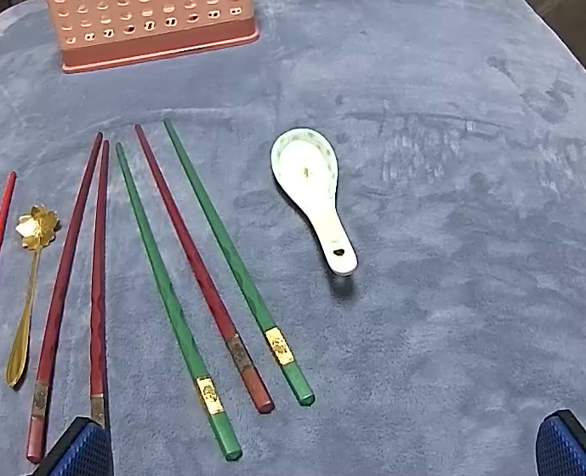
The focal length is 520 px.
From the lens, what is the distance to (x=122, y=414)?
0.22 meters

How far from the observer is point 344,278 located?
0.875 ft

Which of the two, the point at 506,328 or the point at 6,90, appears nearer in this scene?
the point at 506,328

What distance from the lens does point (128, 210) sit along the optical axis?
12.28 inches

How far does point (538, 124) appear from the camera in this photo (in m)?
0.36

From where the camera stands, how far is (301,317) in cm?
25.3

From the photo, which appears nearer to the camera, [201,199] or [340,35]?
[201,199]

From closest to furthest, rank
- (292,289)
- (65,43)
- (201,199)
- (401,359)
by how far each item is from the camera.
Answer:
(401,359) → (292,289) → (201,199) → (65,43)

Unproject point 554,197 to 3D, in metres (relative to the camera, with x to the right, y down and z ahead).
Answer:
(0.163, -0.027, 0.302)

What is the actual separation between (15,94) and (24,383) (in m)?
0.31

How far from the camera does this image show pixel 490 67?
0.41 meters

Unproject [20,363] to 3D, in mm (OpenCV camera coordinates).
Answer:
(-140, 61, 239)

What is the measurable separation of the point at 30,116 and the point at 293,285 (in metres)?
0.29

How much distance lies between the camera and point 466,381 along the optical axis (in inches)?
8.75

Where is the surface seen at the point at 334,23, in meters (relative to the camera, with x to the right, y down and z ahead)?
(0.037, -0.205, 0.474)

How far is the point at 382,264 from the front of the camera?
10.72 inches

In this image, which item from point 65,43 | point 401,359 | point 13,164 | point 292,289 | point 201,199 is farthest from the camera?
point 65,43

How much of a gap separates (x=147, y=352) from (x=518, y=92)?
336mm

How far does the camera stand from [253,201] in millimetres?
311

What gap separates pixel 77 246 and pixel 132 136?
10.4cm

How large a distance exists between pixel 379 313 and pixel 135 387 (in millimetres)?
122

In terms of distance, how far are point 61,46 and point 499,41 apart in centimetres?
40.6
